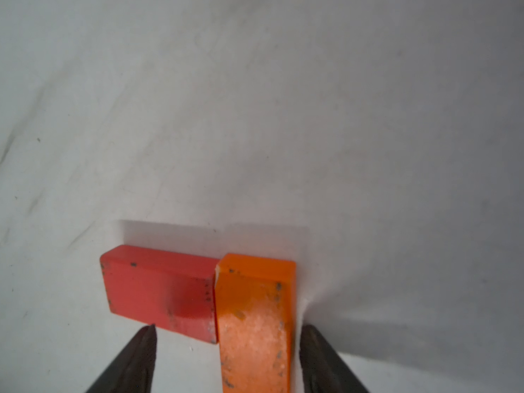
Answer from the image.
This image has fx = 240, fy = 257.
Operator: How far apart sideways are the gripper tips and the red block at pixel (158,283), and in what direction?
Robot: 3.0 cm left
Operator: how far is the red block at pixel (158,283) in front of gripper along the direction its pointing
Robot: Around 1.3 cm
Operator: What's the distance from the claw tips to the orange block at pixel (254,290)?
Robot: Around 2.8 cm
